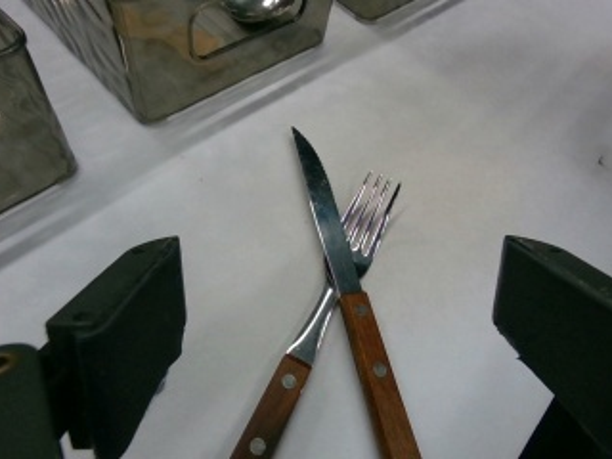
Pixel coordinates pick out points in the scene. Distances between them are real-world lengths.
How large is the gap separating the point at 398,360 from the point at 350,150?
126mm

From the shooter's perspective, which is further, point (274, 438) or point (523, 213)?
point (523, 213)

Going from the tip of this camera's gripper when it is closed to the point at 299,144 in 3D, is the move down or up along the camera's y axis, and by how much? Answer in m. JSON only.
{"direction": "up", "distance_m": 0.057}

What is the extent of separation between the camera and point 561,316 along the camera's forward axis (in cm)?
7.6

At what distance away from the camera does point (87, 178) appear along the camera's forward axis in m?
0.215

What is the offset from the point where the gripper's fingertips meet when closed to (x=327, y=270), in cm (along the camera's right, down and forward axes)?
(0.1, 1.3, 9.1)

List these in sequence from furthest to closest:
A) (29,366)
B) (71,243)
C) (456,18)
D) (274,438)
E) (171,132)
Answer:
(456,18) > (171,132) > (71,243) > (274,438) > (29,366)

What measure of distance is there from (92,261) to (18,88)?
0.254 ft

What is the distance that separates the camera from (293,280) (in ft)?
0.665

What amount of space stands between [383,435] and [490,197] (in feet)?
0.512

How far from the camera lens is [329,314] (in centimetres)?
19.4

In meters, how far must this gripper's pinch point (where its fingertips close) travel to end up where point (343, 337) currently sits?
0.089

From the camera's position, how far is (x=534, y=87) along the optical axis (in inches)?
12.44

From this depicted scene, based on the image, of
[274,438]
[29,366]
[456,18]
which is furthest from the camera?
[456,18]

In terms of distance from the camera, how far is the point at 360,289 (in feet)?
0.652

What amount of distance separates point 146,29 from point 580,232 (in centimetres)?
26.2

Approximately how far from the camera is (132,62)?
202mm

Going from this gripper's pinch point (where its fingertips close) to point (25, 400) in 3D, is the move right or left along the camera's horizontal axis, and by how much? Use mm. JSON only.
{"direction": "left", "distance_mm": 46}

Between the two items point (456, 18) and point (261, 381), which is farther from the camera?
point (456, 18)

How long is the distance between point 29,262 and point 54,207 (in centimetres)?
3.0

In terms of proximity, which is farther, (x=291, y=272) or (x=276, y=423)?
(x=291, y=272)

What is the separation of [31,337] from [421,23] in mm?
340

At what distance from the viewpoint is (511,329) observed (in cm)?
9.0

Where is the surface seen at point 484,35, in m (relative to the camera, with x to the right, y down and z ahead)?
(0.149, -0.162, 0.343)

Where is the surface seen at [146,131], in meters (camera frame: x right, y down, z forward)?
(-0.091, -0.056, 0.237)

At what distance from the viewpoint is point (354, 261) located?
211mm

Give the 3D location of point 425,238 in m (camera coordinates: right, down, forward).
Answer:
(0.066, 0.005, 0.227)
